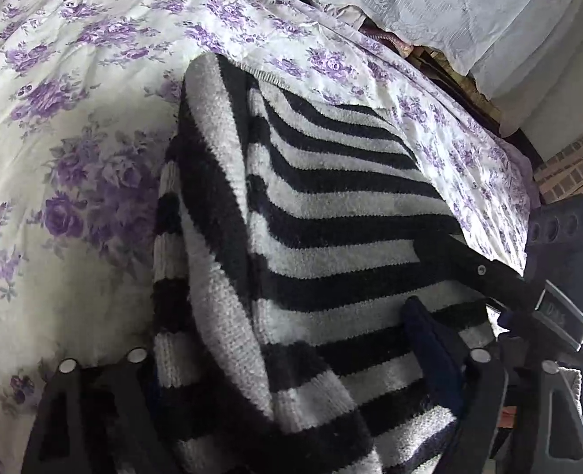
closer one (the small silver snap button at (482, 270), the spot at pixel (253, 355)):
The spot at pixel (253, 355).
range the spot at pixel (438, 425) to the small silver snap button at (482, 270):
8.2 cm.
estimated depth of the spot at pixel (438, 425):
8.5 cm.
